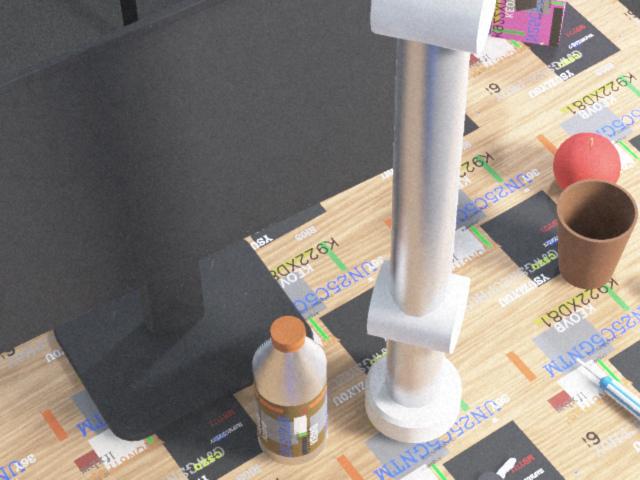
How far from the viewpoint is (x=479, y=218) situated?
66.92 inches

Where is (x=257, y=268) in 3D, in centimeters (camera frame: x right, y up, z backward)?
(-6.3, -2.9, -165.1)

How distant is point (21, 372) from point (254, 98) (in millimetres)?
391

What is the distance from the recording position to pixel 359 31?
1414mm

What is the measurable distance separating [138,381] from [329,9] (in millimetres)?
426

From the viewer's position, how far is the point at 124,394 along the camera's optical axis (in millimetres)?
1561

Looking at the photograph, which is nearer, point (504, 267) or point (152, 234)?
point (152, 234)

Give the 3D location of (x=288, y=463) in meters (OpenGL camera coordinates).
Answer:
(-0.029, -0.208, -1.522)

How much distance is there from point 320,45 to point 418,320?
250 mm

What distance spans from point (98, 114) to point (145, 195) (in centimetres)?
12.5

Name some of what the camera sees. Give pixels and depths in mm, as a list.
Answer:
- bottle [290,394]: 1427 mm

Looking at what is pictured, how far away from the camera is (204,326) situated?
1.608 meters

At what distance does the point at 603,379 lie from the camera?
5.122 feet

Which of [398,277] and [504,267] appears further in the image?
[504,267]

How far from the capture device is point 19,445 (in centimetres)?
154.0

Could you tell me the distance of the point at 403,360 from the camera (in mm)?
1461

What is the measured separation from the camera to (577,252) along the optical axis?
62.58 inches

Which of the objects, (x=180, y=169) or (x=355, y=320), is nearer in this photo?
(x=180, y=169)
